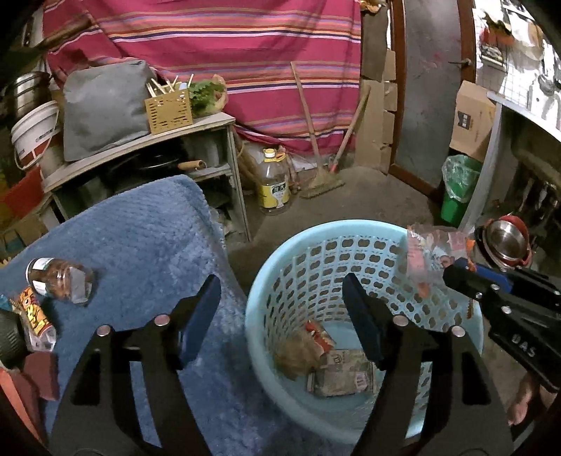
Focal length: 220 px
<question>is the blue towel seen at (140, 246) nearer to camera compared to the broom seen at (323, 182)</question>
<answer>yes</answer>
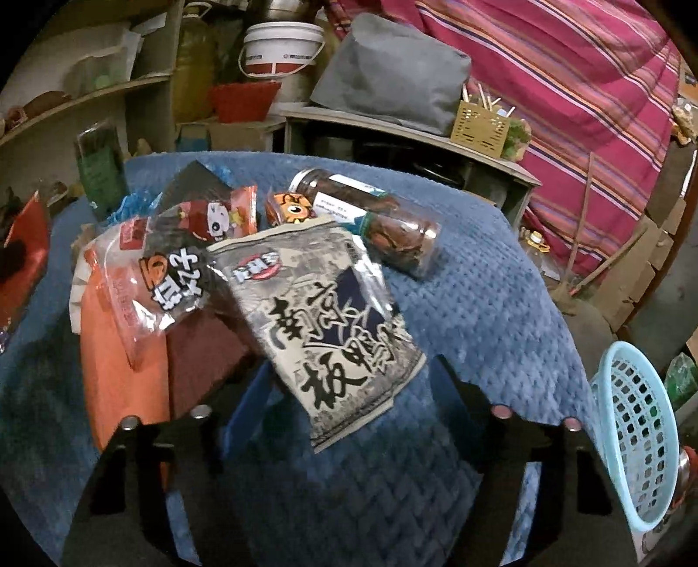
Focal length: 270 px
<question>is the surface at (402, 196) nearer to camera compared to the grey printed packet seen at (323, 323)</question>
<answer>no</answer>
